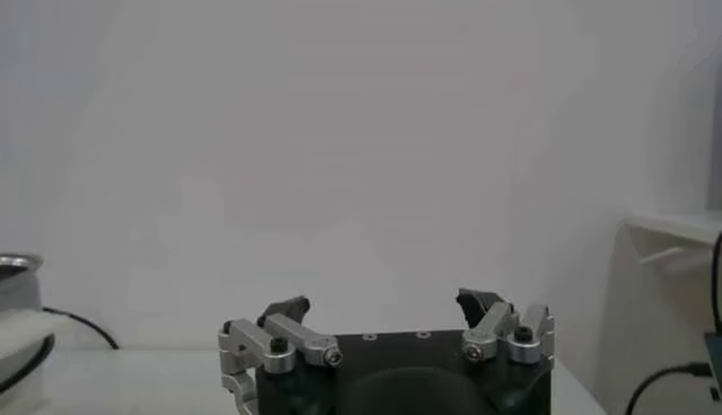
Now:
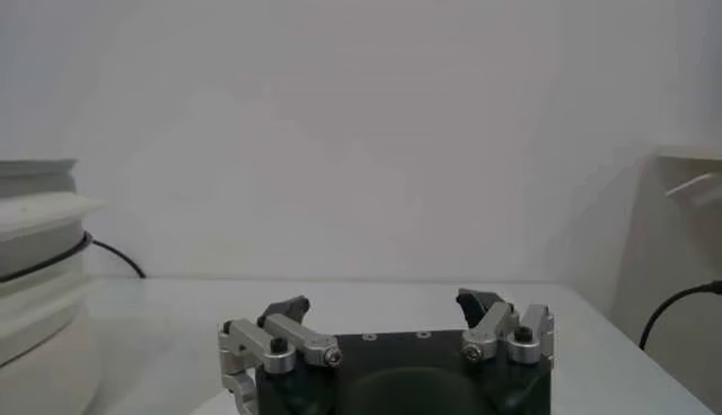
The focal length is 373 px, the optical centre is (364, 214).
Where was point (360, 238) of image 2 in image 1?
[341, 306]
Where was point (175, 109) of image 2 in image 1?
[153, 180]
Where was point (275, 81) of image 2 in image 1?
[255, 153]
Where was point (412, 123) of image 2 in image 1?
[390, 193]
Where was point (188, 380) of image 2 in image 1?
out of view
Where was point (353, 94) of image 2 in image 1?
[332, 165]
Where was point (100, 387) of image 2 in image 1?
out of view
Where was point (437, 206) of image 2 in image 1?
[417, 274]
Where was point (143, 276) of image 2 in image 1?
[116, 348]
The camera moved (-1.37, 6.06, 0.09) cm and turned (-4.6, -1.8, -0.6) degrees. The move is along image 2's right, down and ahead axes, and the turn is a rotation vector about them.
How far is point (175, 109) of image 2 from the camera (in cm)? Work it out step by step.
Match in image 1: (153, 180)
Lens distortion: small
Without the rotation = (153, 180) rotated by (4.6, 1.8, 0.6) degrees = (167, 148)
Parallax in y = 148 - 109 = 39 px
Pixels from centre = 148 - 214 = -66 px
Depth = (focal length * move down - pixels from centre * move ahead) / parallax = (373 * 6.06 - (-66) * 0.09) / 39 = (2260.38 - (-5.94)) / 39 = 2266.32 / 39 = 58.1 cm
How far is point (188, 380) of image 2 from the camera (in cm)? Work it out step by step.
Match in image 1: out of view, so can't triangulate
Estimated depth ≈ 37.1 cm
